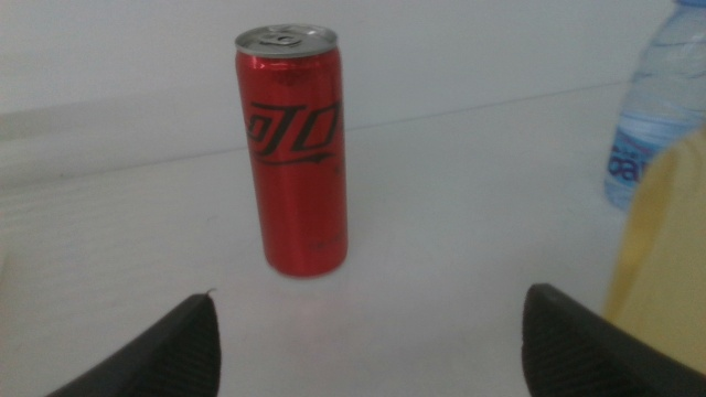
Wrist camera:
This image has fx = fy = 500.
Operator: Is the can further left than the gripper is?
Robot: Yes
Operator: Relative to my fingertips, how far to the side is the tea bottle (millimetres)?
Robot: Right: 111 mm
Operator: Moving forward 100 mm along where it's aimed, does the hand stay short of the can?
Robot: Yes
